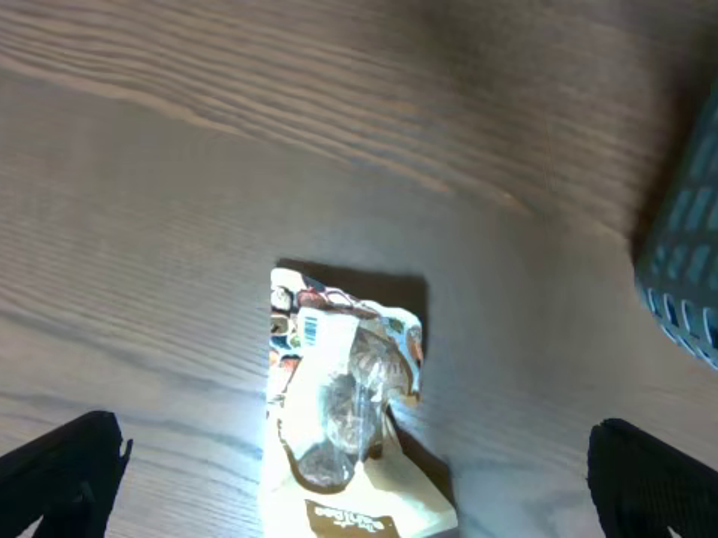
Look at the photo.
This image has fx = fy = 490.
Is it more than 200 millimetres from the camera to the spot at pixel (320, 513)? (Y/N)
Y
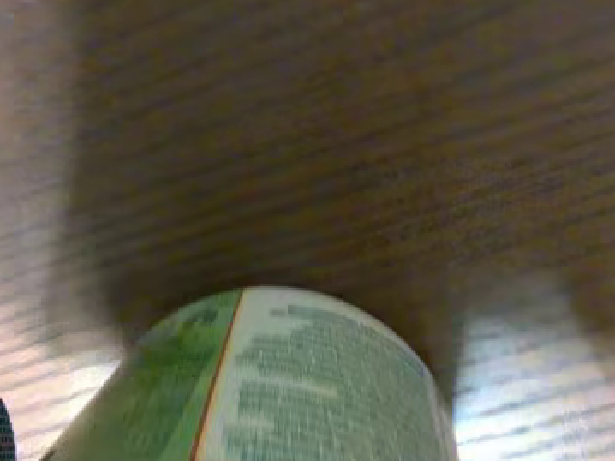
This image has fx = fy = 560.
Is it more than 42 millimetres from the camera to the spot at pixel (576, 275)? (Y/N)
Y
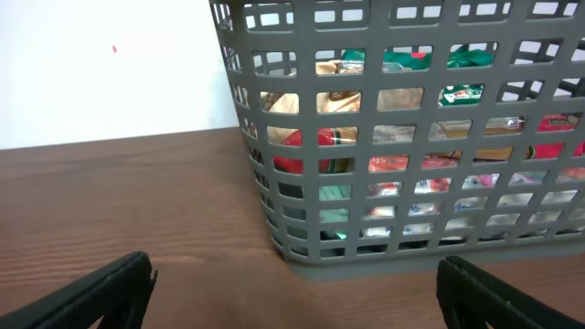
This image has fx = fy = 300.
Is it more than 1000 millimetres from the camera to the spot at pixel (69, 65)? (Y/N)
N
